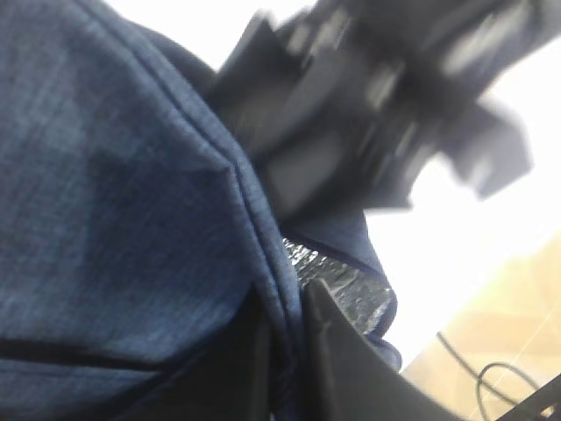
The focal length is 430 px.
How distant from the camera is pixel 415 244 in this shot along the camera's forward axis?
37.3 cm

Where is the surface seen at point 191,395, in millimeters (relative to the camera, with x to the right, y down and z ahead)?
(-14, 31, 68)

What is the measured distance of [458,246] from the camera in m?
0.393

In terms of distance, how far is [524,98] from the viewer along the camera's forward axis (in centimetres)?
42.1

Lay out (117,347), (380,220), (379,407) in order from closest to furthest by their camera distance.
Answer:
(379,407), (117,347), (380,220)

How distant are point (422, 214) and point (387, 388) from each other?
324mm

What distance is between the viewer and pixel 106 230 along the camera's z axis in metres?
0.114

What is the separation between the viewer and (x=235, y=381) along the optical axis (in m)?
0.072

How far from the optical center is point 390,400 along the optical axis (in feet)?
0.216

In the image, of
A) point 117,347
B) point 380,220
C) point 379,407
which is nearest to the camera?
point 379,407

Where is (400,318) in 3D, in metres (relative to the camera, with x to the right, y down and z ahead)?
(0.102, 0.105, 0.369)

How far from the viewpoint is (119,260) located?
11.7cm

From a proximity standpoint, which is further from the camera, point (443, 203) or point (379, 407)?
point (443, 203)

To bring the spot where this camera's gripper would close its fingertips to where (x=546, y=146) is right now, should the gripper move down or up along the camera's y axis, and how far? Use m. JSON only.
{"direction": "up", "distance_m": 0.082}

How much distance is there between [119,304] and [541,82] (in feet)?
1.498

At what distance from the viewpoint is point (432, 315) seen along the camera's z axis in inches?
15.15

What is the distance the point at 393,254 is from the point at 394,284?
1.00 inches

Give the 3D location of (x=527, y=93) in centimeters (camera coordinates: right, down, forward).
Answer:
(23.9, -9.9, 42.2)

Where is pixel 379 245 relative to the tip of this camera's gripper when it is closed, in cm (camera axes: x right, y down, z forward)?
(8.0, 0.9, 23.9)

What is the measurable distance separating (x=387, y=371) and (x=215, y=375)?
3.0cm

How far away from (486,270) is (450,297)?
0.051 metres

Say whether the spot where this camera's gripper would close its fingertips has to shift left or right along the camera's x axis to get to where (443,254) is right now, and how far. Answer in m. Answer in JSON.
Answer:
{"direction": "right", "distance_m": 0.143}

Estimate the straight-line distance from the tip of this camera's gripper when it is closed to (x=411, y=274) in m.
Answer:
0.278

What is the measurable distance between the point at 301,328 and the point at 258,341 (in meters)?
0.014

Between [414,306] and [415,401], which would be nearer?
[415,401]

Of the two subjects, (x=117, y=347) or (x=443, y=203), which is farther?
(x=443, y=203)

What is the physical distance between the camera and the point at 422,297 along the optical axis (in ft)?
1.243
